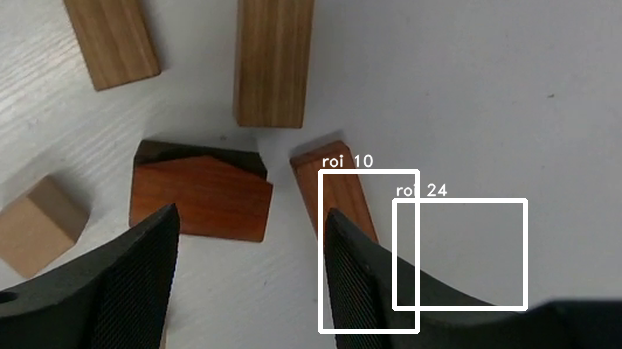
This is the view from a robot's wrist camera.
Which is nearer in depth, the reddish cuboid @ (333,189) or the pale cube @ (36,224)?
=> the pale cube
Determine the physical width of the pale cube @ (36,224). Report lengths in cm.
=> 4.2 cm
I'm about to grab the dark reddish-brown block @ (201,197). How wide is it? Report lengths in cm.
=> 4.3 cm
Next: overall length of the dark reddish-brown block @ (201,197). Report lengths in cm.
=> 6.0 cm
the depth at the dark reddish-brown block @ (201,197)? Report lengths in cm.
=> 20.2 cm
